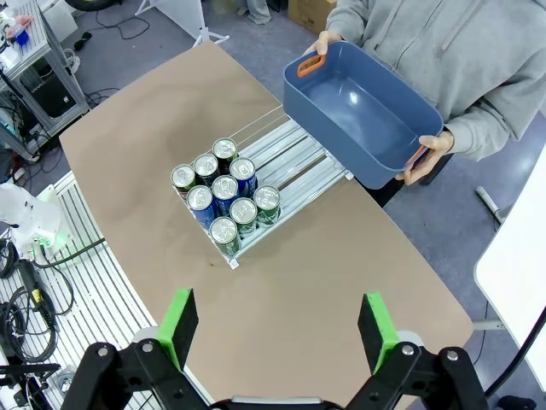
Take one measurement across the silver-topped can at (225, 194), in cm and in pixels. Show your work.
True size: about 4.4 cm
Endpoints: (214, 196), (237, 194)
Size in the image = sqrt((237 - 214)^2 + (196 - 194)^2) = 23 px
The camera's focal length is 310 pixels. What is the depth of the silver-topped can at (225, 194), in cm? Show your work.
Distance from the camera = focal length * true size / size in the image = 310 * 4.4 / 23 = 59.3 cm
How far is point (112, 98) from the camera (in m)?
0.826
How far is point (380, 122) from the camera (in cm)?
59.9
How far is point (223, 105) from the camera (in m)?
0.821
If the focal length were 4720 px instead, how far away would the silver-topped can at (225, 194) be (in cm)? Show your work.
Distance from the camera = focal length * true size / size in the image = 4720 * 4.4 / 23 = 903.0 cm
